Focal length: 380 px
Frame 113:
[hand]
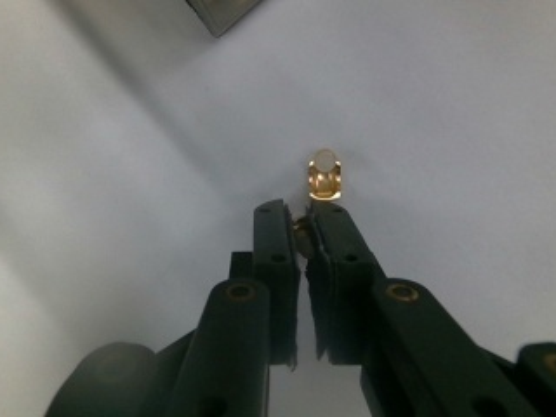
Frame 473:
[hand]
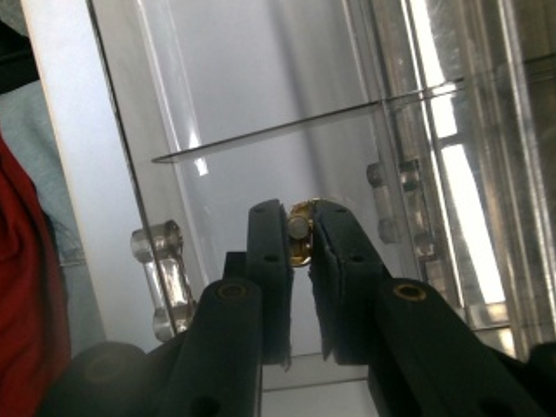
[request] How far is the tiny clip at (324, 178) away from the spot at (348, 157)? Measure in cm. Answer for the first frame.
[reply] 0.9 cm
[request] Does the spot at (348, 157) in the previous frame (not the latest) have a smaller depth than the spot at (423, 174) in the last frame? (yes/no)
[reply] Yes
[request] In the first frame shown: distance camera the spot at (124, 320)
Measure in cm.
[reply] 12.2 cm
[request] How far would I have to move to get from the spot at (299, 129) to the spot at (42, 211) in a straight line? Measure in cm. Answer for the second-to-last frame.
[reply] 8.7 cm
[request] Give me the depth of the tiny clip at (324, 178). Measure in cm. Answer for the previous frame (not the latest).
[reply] 11.1 cm
